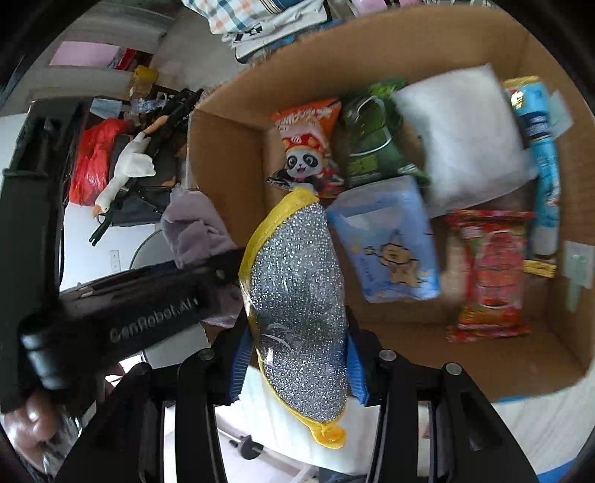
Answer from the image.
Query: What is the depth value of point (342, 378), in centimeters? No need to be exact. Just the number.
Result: 10
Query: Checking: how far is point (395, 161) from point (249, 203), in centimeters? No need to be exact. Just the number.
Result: 17
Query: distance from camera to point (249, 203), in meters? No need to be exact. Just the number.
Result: 0.26
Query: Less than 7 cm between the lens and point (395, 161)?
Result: No.
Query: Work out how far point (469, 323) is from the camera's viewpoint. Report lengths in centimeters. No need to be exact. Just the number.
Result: 14
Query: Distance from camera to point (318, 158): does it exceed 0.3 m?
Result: No.
